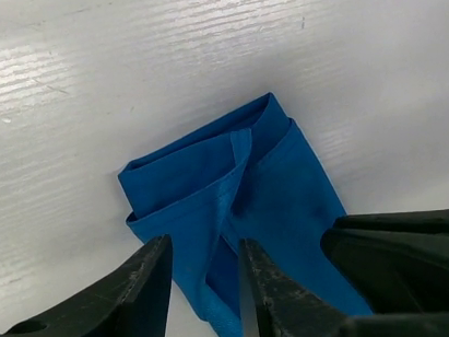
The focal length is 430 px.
Question: is it lined up with the folded blue napkin at <261, 186> within 0.6 inches or not
Answer: No

Question: How far must you still advance to be level with the folded blue napkin at <261, 186>?
Answer: Around 1.8 inches

